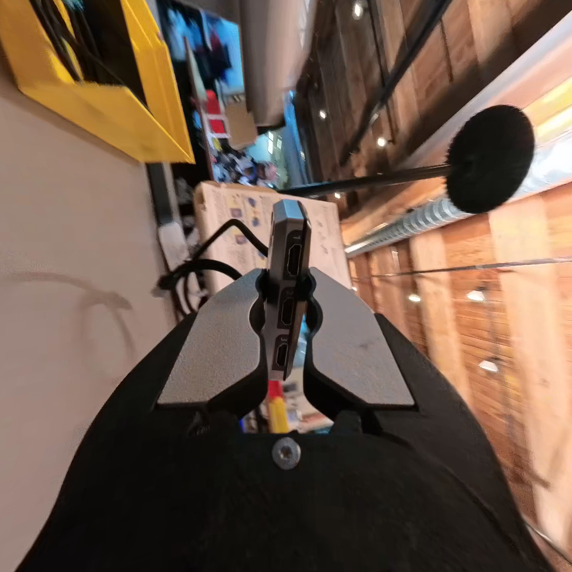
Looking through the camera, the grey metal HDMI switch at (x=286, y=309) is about 12 centimeters away.
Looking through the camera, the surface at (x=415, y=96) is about 334 centimeters away.
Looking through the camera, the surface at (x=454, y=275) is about 324 centimeters away.
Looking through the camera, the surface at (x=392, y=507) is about 4 centimeters away.
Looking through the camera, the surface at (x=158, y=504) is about 4 centimeters away.
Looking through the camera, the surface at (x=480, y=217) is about 276 centimeters away.
